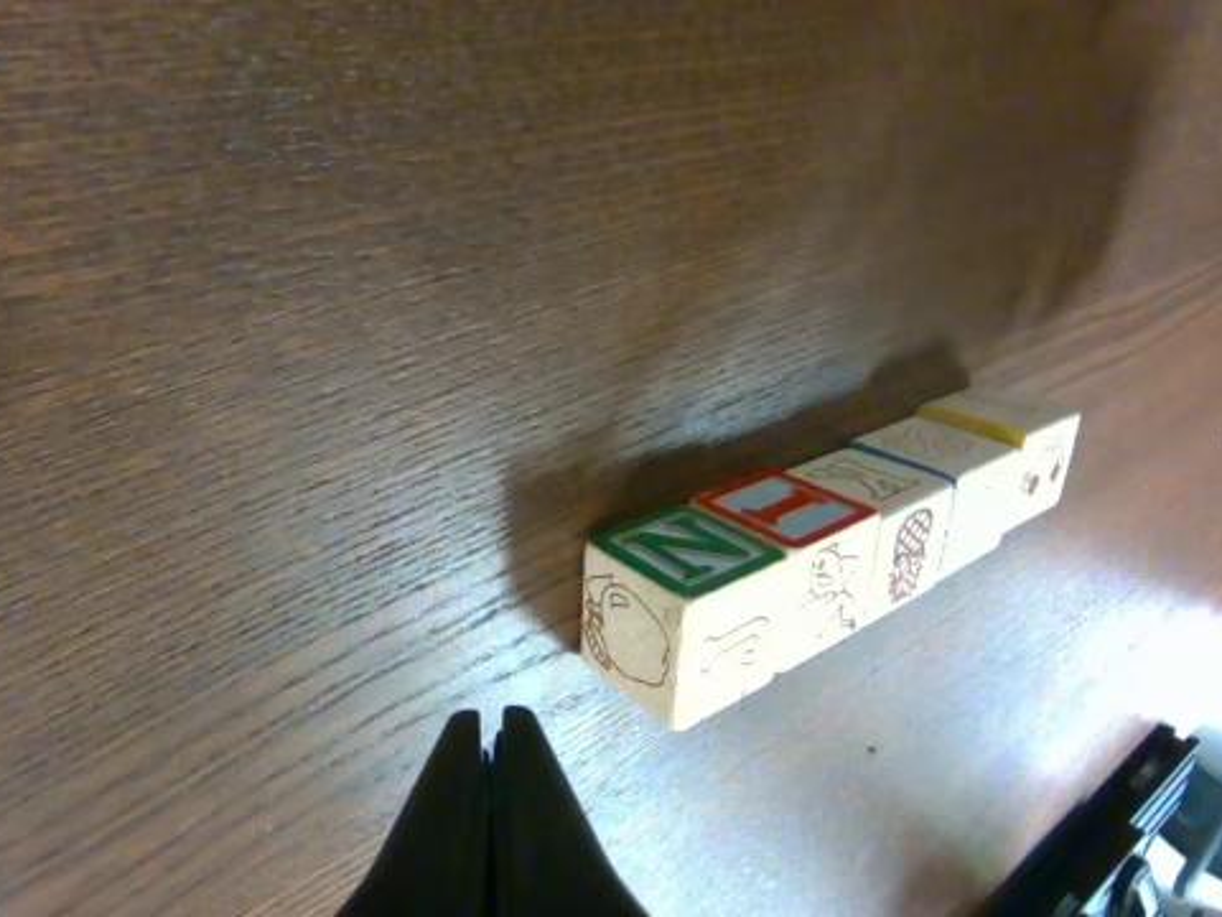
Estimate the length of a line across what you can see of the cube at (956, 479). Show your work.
True span ≈ 3.7 cm
Edges: (916, 418), (997, 541)
Span in pixels = √((997 − 916)² + (541 − 418)²) = 147 px
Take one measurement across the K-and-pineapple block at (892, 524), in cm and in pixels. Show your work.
True span ≈ 3.6 cm
Edges: (858, 451), (923, 589)
Span in pixels = √((923 − 858)² + (589 − 451)²) = 153 px
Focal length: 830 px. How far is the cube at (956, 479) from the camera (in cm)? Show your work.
Distance from the camera = focal length × true span ÷ span in pixels = 830 × 3.7 ÷ 147 = 20.9 cm
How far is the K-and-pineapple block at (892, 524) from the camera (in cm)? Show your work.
Distance from the camera = focal length × true span ÷ span in pixels = 830 × 3.6 ÷ 153 = 19.5 cm
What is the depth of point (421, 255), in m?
0.131
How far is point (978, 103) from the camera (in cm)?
20.2
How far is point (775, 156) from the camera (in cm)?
16.8
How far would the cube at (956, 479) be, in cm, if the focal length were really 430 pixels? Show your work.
Distance from the camera = focal length × true span ÷ span in pixels = 430 × 3.7 ÷ 147 = 10.8 cm
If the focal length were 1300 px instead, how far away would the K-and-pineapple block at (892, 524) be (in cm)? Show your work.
Distance from the camera = focal length × true span ÷ span in pixels = 1300 × 3.6 ÷ 153 = 30.6 cm
